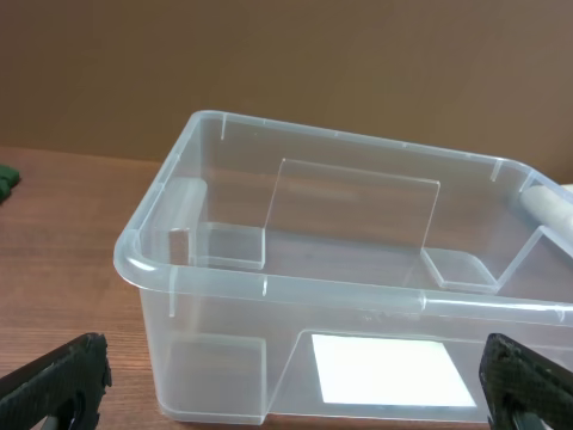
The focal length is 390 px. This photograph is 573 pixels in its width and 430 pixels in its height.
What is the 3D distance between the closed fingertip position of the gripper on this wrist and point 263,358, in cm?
13.7

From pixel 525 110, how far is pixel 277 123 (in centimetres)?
45.8

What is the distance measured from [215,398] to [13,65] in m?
0.513

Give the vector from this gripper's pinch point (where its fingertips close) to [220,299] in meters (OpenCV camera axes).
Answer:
(-0.035, 0.008, 0.099)

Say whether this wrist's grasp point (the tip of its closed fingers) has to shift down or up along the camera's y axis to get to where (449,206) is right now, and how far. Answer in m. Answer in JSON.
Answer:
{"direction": "up", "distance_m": 0.045}

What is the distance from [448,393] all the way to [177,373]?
0.580 ft

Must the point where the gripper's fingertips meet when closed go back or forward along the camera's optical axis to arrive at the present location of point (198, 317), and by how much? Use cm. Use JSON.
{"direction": "forward", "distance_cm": 10.7}

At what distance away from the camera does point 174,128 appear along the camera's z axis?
0.575 m

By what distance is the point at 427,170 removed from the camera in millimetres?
437

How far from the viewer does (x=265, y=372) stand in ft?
0.752

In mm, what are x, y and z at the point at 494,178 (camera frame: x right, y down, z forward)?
(243, -42, 442)

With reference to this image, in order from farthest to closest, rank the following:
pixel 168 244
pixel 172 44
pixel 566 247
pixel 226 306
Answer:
pixel 172 44
pixel 566 247
pixel 168 244
pixel 226 306

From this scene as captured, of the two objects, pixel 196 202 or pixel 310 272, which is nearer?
pixel 196 202

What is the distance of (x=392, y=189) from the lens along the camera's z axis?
1.461 ft

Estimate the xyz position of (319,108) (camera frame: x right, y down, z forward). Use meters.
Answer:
(0.050, -0.160, 0.581)

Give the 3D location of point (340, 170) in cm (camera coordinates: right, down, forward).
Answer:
(6.1, -5.0, 43.2)

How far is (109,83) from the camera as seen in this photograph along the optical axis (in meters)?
0.533

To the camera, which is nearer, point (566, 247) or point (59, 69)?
point (566, 247)

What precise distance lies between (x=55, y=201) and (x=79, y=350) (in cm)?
43.5

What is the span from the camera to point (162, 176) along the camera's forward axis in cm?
24.7

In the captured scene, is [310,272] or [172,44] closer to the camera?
[310,272]

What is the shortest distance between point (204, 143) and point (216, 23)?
0.701 feet

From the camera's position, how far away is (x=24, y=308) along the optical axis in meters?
0.311

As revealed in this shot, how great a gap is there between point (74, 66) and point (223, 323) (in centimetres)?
47.1

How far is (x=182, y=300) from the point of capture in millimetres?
194

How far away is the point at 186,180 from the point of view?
1.029 ft

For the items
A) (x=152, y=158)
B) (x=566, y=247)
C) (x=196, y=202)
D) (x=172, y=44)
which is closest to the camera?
(x=196, y=202)
